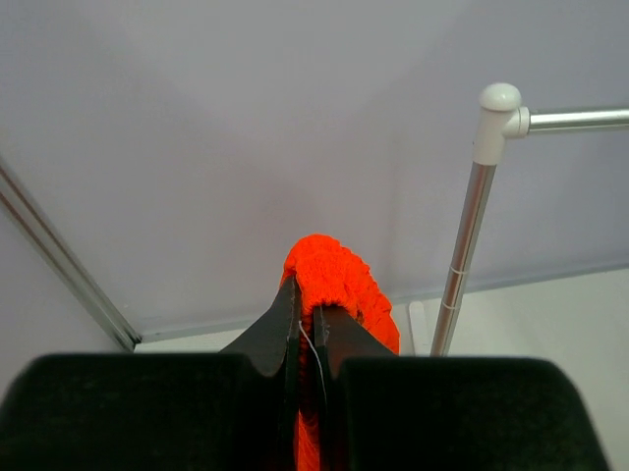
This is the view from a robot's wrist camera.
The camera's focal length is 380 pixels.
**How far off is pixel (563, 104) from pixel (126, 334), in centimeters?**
88.9 cm or so.

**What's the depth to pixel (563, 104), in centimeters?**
55.5 cm from the camera.

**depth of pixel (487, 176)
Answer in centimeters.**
33.3 cm from the camera.

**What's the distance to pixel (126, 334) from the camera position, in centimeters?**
About 79.5 cm from the camera.

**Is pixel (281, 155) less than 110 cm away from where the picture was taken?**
Yes.

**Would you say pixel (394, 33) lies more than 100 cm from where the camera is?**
No.

